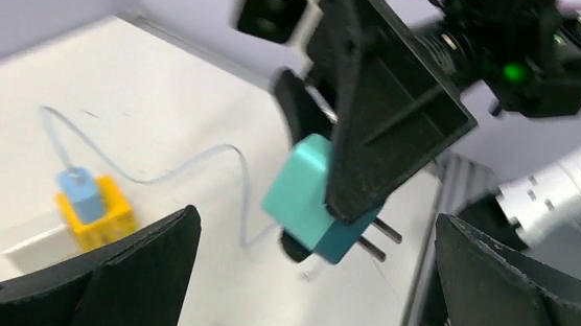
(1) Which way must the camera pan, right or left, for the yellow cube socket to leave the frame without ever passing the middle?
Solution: right
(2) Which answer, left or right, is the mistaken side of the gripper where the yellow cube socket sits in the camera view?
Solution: right
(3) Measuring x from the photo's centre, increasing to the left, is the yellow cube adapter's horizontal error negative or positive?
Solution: positive
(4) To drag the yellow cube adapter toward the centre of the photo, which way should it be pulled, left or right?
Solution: right
